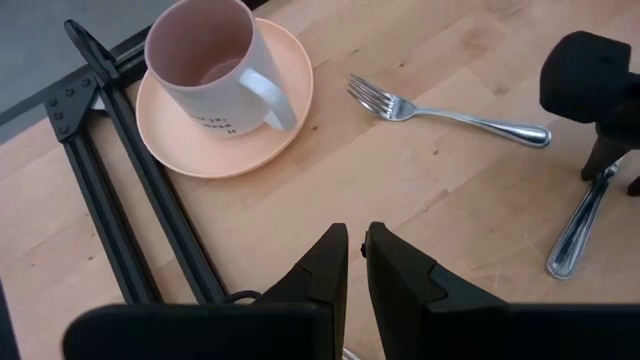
Along the gripper's pointing direction, the pink saucer at [178, 145] lies ahead of the fingertips by 223 mm.
The left-right offset of the pink saucer at [178, 145] with respect to the end effector is 156 mm left.
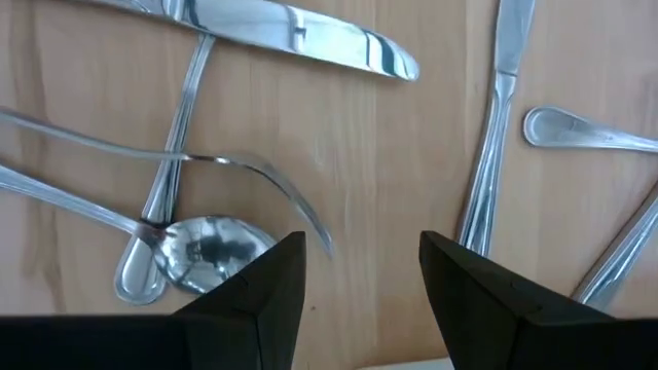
Along the gripper's pointing direction, the spoon at [200, 250] lies ahead of the fingertips by 27 mm.
The left-right offset of the knife at [293, 34] with respect to the end effector is 27 mm left.
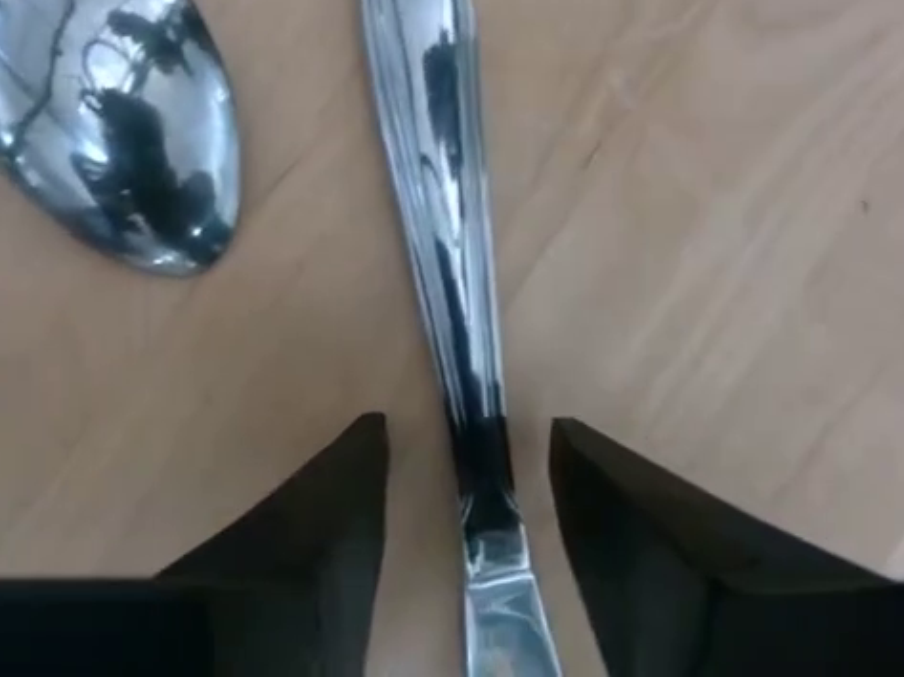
The left-right offset of the knife handle at [444, 217] with respect to the end effector is 4 mm left.
